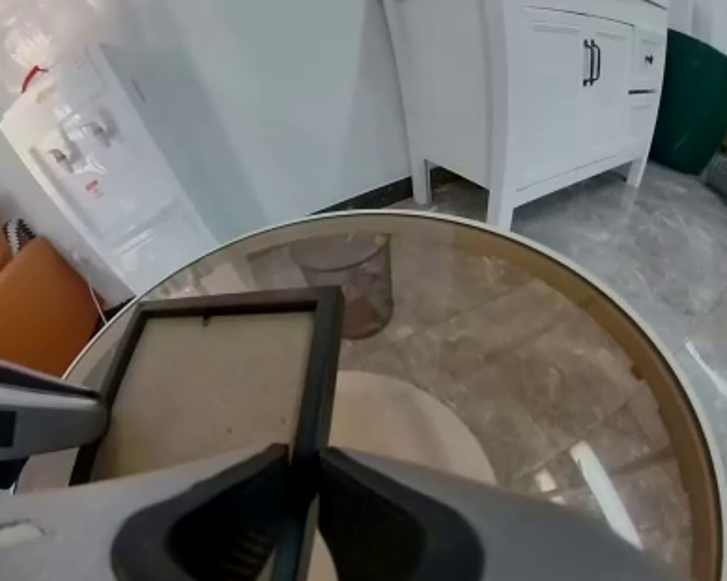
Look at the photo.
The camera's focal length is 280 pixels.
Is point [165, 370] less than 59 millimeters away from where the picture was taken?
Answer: no
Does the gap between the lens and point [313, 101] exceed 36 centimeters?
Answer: yes
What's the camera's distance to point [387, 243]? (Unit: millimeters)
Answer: around 333 millimeters
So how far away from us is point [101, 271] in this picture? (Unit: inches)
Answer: around 32.9 inches
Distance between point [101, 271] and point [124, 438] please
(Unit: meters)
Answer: around 1.188 meters
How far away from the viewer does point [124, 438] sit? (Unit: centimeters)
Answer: around 10.2 centimeters
